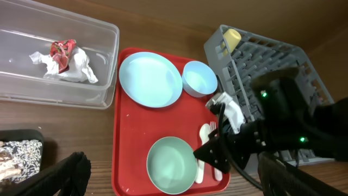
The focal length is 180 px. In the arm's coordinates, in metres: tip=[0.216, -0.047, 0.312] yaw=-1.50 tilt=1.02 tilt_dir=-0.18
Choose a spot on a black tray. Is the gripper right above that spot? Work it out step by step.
Black tray: pixel (22, 155)
Where the gripper would land: (114, 187)
Error right in the picture ≈ -0.172 m
Error up in the picture ≈ 0.049 m
Picture right, in the arm's axes = (cos(yaw), sin(yaw)) = (cos(-1.50), sin(-1.50)) = (0.071, -0.997)
Picture up, in the arm's axes = (-sin(yaw), cos(yaw)) = (0.997, 0.071)
Move = error right × picture right + error up × picture up = -0.172 × (0.071, -0.997) + 0.049 × (0.997, 0.071) = (0.037, 0.175) m
New position = tip + move = (0.216, -0.047) + (0.037, 0.175) = (0.253, 0.128) m
Distance to move = √(0.037² + 0.175²) = 0.179 m
Lined up (within 0.02 m)? 0.179 ≥ 0.02, so no
